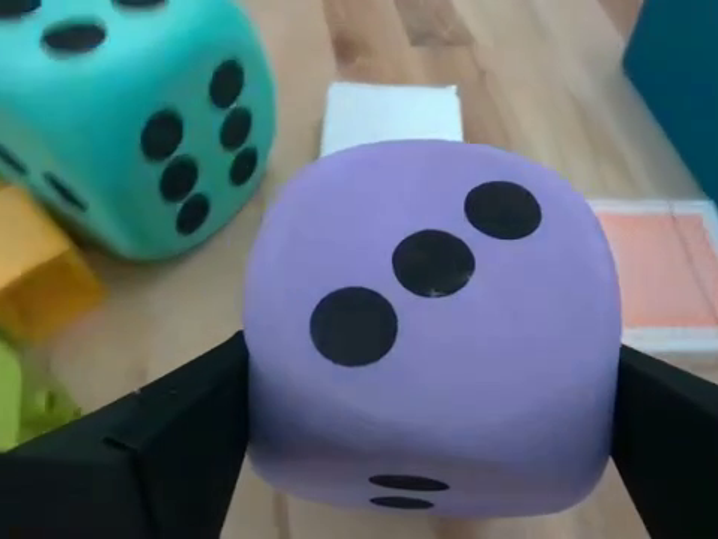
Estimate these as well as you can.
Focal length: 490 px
Depth-wise, of the lavender die at (424, 324) and the point at (24, 364), the nearer is the lavender die at (424, 324).
Comparing the point at (573, 262) with the point at (202, 346), the nearer to the camera is the point at (573, 262).
Along the camera's viewing axis, the point at (663, 393) is 0.077 meters out.
Seen from the camera, of the point at (389, 159) and the point at (189, 433) the further one is the point at (389, 159).
